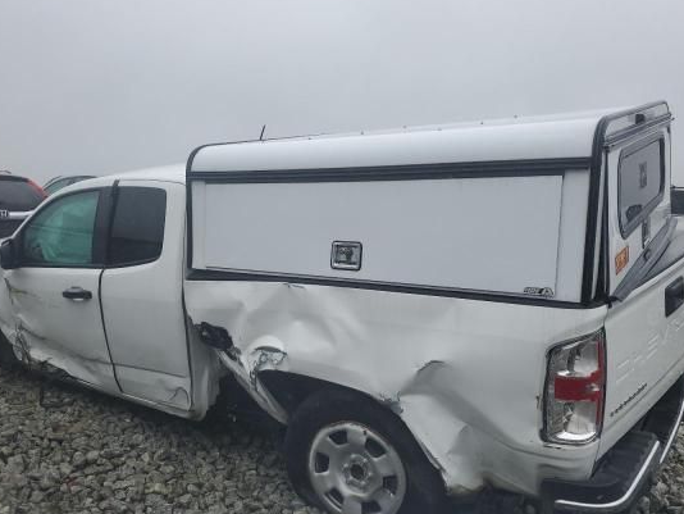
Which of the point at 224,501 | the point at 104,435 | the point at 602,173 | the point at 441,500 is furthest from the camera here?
the point at 104,435

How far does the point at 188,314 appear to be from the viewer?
314 cm

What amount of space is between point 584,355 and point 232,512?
1.82m

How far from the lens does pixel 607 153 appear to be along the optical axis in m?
2.16

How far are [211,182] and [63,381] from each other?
2004 mm

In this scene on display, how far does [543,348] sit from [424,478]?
793 mm

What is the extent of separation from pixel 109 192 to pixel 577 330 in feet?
8.89

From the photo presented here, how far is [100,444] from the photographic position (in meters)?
3.61

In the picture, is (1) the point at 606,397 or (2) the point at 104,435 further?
(2) the point at 104,435

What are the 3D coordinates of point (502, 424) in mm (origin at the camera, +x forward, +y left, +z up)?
(2289, -580, -606)

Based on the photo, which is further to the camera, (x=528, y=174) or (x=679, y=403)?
(x=679, y=403)

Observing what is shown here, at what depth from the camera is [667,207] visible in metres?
3.35

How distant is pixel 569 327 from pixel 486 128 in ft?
2.56

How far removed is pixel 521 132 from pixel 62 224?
116 inches

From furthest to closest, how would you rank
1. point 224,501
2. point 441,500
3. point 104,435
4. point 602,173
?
point 104,435
point 224,501
point 441,500
point 602,173

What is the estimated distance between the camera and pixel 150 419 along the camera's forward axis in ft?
12.8

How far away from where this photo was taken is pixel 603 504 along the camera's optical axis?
2.19 meters

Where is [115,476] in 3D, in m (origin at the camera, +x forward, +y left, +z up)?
(3.29, 1.19, -1.15)

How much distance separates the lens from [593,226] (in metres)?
2.10

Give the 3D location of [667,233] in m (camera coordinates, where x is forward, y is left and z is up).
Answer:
(3.23, -1.64, 0.12)

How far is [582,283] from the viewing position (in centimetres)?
212

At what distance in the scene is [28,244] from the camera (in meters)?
4.08

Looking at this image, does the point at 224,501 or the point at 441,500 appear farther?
the point at 224,501
